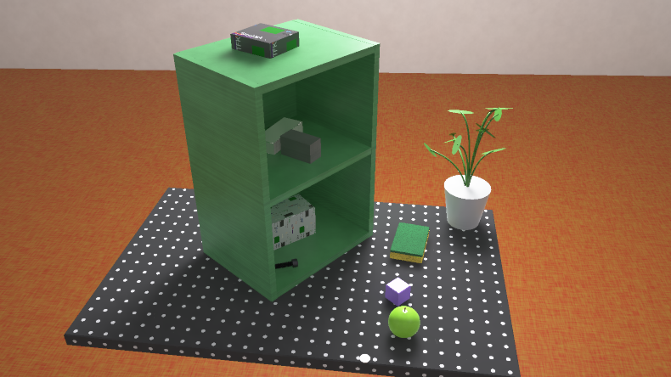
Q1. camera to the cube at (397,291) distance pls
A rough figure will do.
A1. Somewhere near 1.2 m.

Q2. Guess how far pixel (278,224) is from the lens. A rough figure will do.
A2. Looks like 1.3 m.

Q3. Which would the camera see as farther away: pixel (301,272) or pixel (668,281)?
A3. That would be pixel (668,281).

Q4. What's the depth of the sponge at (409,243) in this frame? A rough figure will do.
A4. 1.3 m.

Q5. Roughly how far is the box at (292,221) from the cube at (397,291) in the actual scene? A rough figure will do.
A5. My estimate is 0.3 m.

